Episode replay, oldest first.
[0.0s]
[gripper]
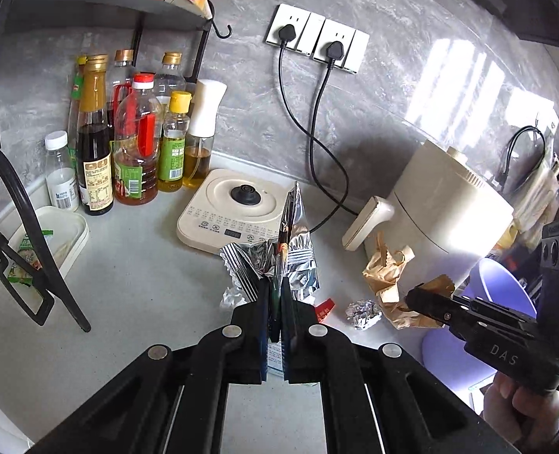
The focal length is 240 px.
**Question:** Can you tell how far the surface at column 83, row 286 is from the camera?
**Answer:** 22.2 cm

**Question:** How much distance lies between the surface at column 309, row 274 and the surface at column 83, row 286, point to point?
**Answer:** 28.2 cm

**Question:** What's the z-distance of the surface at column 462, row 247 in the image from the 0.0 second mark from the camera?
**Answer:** 29.3 cm

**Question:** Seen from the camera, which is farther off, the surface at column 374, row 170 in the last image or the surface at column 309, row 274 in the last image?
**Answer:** the surface at column 374, row 170 in the last image

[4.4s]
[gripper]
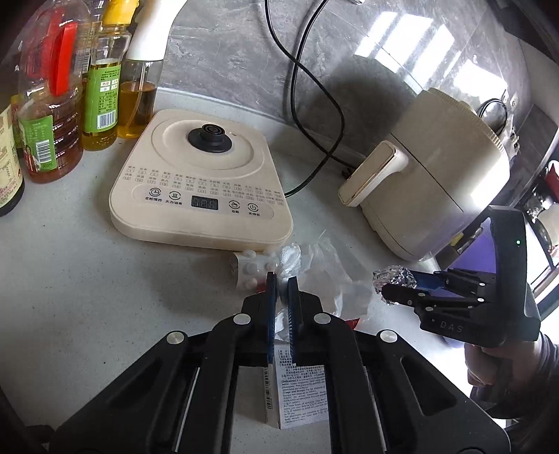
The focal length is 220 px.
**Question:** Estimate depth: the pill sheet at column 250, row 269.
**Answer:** 16.4 cm

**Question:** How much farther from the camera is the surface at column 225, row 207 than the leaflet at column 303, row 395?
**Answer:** 7.5 cm

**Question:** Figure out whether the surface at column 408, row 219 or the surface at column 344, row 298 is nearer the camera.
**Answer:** the surface at column 344, row 298

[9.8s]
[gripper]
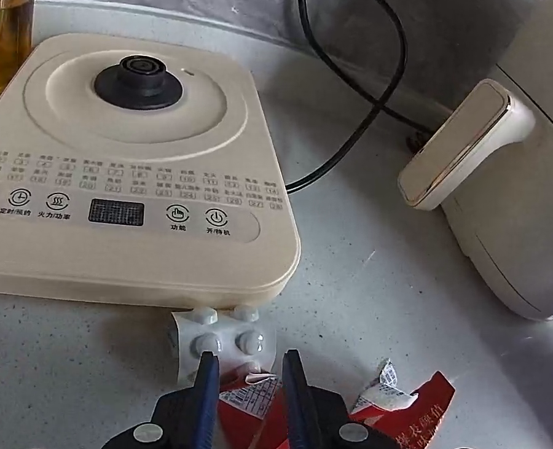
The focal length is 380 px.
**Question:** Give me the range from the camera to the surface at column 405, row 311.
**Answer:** 22.4 cm

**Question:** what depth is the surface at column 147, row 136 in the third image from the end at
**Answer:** 29.9 cm

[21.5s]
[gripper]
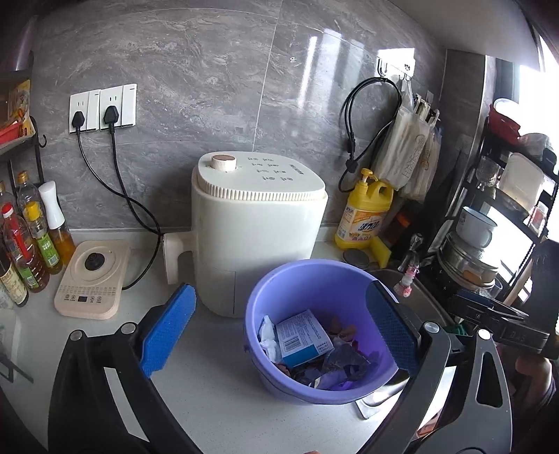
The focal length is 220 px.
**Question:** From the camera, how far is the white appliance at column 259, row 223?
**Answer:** 26.8 cm

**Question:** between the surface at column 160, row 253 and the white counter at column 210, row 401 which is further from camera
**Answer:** the surface at column 160, row 253

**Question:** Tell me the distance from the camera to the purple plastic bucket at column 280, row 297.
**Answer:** 29.2 cm

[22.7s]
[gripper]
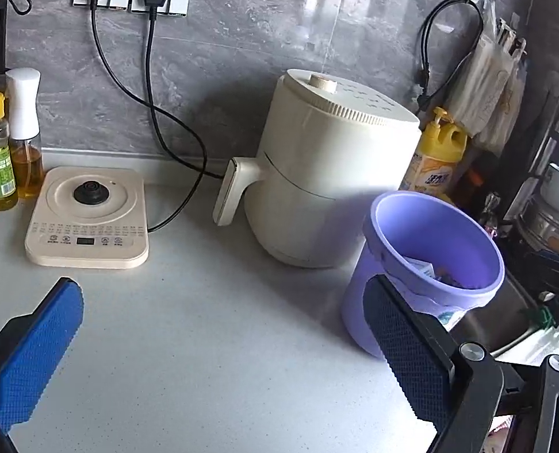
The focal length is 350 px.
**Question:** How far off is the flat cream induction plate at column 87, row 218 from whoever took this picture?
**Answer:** 45.2 cm

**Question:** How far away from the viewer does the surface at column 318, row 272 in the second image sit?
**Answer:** 14.1 cm

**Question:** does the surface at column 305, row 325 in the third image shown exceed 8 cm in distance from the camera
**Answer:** yes

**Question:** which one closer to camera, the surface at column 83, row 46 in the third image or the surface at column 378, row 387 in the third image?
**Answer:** the surface at column 378, row 387 in the third image

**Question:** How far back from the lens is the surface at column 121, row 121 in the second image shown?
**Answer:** 19.7 cm

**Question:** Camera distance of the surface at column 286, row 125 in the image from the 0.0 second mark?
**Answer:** 44.9 cm

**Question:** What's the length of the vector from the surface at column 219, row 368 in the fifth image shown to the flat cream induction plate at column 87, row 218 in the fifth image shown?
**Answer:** 27.9 cm

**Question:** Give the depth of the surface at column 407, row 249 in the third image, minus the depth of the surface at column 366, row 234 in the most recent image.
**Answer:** -13.3 cm

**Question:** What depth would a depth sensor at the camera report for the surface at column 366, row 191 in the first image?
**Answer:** 52.4 cm

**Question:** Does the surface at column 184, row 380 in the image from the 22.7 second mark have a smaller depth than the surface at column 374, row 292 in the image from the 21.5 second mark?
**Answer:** no

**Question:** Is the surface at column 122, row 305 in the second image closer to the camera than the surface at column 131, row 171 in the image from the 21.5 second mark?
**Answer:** yes

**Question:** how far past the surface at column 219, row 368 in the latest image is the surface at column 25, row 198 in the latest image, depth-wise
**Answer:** 9.4 cm

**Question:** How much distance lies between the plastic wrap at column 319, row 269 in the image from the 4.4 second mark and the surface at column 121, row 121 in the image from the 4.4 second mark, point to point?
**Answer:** 28.7 cm

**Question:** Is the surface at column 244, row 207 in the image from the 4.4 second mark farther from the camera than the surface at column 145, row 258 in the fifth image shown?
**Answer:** no

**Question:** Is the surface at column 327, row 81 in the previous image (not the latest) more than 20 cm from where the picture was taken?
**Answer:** yes

